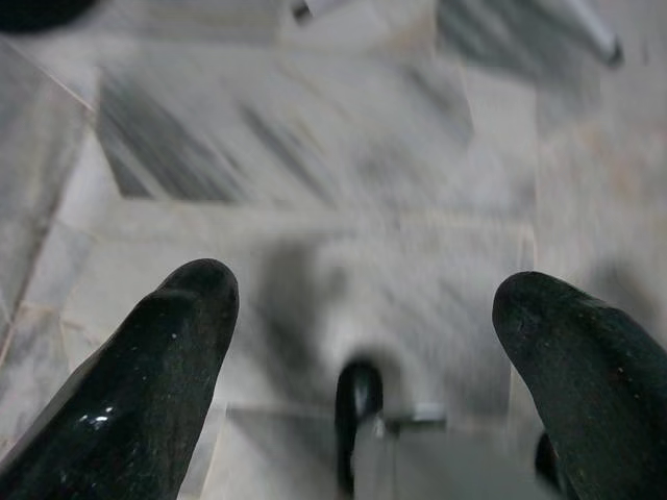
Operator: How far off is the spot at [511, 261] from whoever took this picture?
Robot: 70.9 cm.
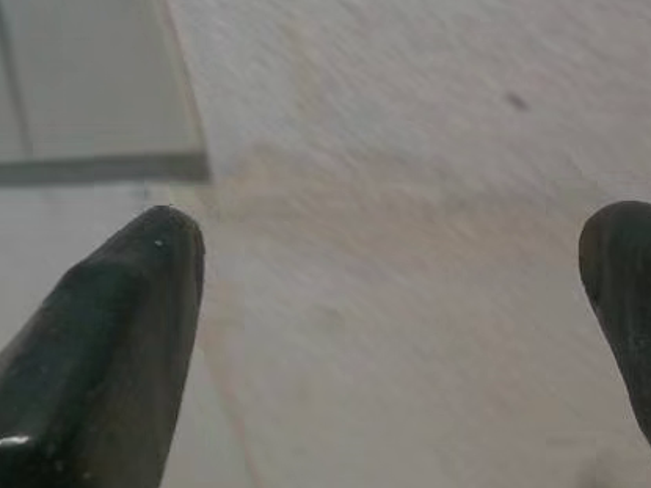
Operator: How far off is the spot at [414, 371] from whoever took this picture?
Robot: 19.2 cm.
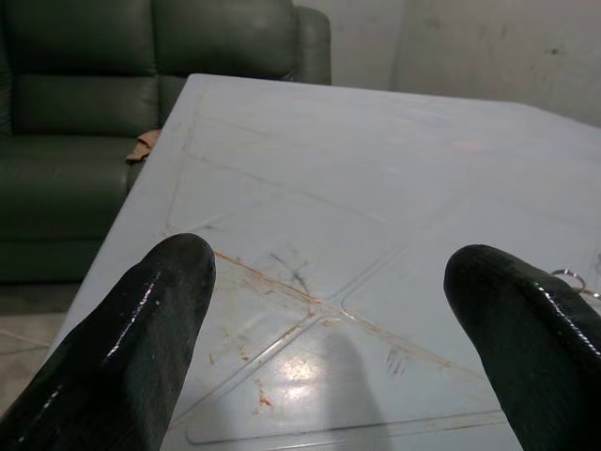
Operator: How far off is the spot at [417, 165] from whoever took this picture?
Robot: 43.0 cm.
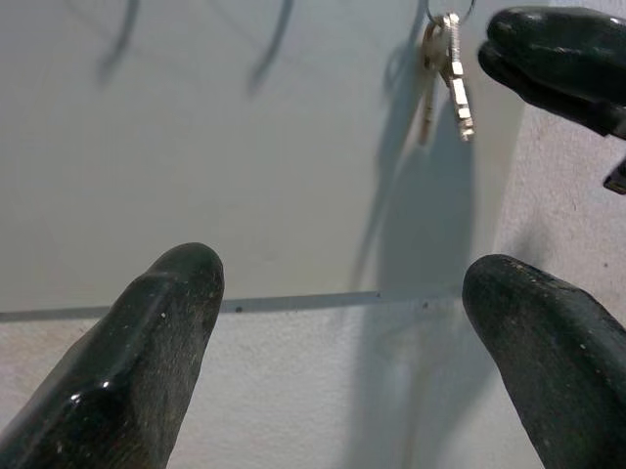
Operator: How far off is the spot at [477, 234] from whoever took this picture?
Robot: 25.5 cm.
